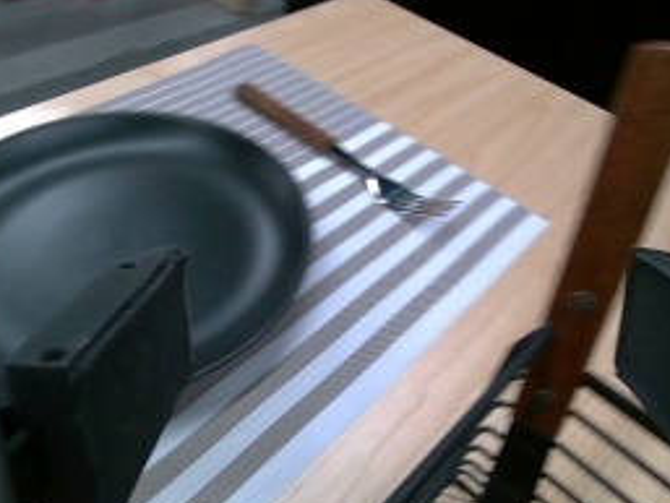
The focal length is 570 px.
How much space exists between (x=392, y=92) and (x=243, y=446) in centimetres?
31.9

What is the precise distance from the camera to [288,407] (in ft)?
0.896

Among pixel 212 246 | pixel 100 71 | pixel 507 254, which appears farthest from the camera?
pixel 100 71

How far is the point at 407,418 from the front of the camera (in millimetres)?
275

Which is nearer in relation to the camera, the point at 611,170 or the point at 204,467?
the point at 611,170

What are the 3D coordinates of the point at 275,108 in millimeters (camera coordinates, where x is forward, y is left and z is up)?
(422, 44, 107)

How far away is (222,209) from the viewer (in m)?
0.347

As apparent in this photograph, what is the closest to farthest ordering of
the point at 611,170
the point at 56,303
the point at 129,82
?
1. the point at 611,170
2. the point at 56,303
3. the point at 129,82

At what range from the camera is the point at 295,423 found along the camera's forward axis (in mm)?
268

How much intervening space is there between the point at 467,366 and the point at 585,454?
6.9cm

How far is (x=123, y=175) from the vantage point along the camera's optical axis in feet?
1.174

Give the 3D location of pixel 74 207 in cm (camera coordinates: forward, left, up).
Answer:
(33.9, 15.4, 2.6)

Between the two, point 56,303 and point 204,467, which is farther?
point 56,303

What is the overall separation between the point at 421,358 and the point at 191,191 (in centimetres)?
17.3

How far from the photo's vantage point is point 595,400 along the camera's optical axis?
290mm

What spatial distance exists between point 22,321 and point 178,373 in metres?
0.233

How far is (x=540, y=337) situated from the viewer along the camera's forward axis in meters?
0.137

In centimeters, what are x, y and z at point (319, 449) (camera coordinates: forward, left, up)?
(26.1, 0.7, -9.1)

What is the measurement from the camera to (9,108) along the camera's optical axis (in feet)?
4.939

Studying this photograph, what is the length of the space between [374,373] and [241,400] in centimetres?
6.7

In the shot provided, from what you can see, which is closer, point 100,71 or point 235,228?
point 235,228

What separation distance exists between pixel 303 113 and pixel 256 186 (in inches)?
4.36

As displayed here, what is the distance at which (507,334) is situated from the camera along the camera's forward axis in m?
0.314
